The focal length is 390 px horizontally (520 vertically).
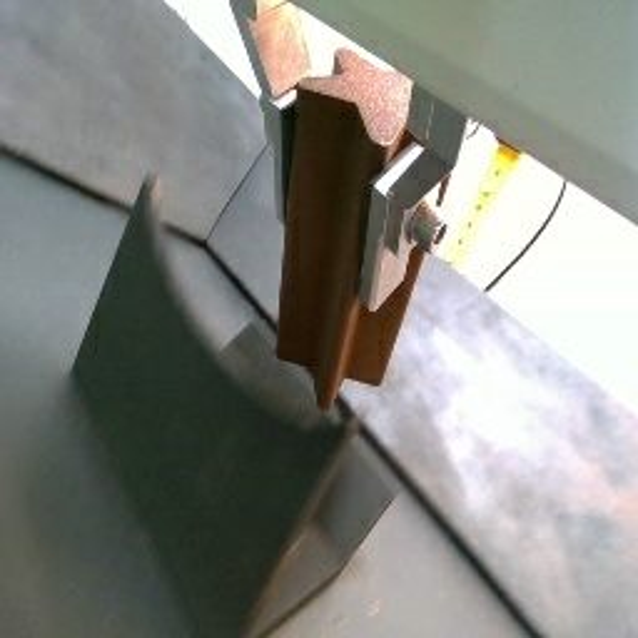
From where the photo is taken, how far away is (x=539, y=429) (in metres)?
0.34

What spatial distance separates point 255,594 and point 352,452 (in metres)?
0.10

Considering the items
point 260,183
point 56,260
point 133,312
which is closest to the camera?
point 133,312

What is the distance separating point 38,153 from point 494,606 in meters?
0.43

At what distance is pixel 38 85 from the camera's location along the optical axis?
318 mm

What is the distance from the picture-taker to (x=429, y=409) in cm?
34.6

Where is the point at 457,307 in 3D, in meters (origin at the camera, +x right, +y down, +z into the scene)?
(0.154, -0.011, 0.411)

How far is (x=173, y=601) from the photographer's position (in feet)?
0.41

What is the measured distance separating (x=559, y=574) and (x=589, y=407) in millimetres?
130

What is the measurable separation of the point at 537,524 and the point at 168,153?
1.433 ft

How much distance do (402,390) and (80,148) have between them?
13.01 inches

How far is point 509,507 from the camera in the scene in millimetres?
302

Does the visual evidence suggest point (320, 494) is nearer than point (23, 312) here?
Yes

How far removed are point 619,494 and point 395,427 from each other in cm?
18.0

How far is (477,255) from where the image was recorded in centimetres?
54.2

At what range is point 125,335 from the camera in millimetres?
158

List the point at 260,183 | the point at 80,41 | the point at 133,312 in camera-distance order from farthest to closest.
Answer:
the point at 260,183 → the point at 80,41 → the point at 133,312

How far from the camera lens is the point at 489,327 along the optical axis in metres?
0.40

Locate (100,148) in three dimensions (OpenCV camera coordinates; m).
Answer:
(-0.195, -0.121, 0.359)

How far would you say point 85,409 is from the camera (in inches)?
6.43

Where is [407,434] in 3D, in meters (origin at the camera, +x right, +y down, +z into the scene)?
(0.082, 0.073, 0.333)

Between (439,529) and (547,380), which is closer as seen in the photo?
(439,529)

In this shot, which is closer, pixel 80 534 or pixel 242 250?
pixel 80 534
